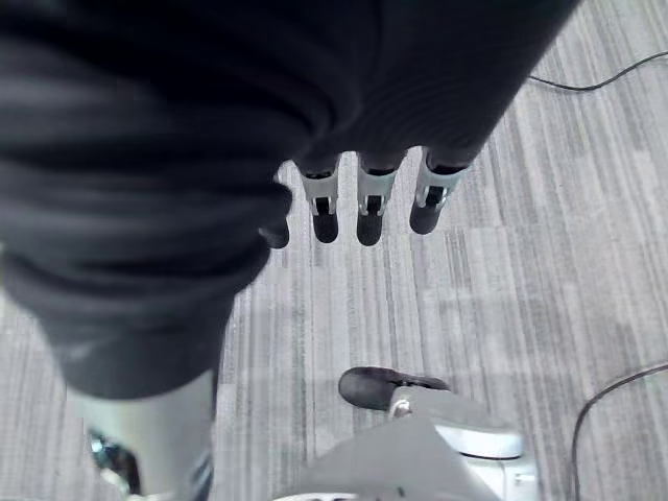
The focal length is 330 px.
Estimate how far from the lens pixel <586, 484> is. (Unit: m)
Its depth is about 0.538 m.
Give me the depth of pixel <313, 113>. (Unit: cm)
Depth: 7.2 cm.
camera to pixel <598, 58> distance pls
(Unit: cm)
Approximately 75.1 cm.
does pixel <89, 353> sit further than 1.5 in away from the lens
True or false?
true
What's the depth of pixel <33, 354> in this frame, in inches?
Somewhere near 25.5 in.
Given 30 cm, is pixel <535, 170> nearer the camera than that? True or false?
false
